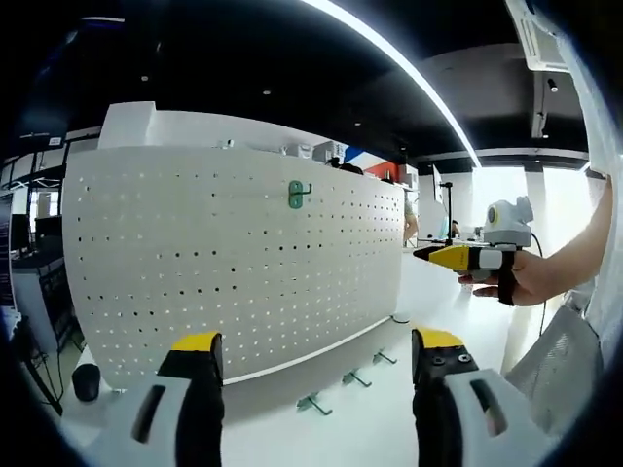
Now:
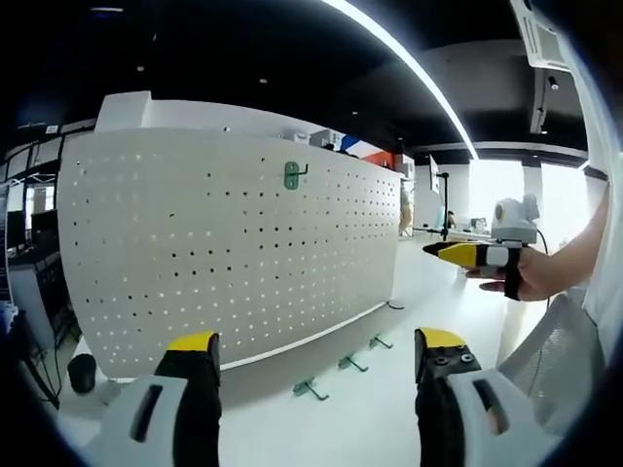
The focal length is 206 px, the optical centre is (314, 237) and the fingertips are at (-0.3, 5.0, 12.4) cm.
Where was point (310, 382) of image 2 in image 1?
[314, 397]
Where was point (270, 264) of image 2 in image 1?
[274, 282]
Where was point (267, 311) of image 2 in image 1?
[272, 328]
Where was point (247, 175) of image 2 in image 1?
[251, 195]
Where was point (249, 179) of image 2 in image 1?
[253, 199]
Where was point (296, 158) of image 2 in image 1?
[300, 176]
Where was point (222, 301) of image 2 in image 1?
[227, 318]
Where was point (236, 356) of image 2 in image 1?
[238, 372]
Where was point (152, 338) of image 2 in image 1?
[158, 353]
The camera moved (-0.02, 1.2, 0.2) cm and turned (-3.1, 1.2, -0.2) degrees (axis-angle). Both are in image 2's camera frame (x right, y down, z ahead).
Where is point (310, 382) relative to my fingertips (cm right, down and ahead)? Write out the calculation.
Same point in image 1: (314, 397)
Lens distortion: too large to triangulate
Depth by eye: about 26.4 cm
Right of the camera: about -0.7 cm
Down from the camera: about 22.6 cm
Offset = (right, down, depth) - fingertips = (-0.7, 22.6, 26.4) - (-0.3, 5.0, 12.4) = (-0.4, 17.6, 14.0) cm
Would the fingertips close on that exact spot? no
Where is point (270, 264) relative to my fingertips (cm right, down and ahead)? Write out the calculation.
Same point in image 1: (274, 282)
Lens distortion: small
With the camera's turn undone = (274, 282) rotated by (3.1, -1.2, 0.2) degrees = (270, 270)
Disparity in y = 270 - 264 = 6 px, too small to triangulate
Depth by eye: about 31.2 cm
Right of the camera: about -6.9 cm
Down from the camera: about 4.1 cm
Offset = (right, down, depth) - fingertips = (-6.9, 4.1, 31.2) - (-0.3, 5.0, 12.4) = (-6.6, -0.9, 18.8) cm
Would the fingertips close on that exact spot? no
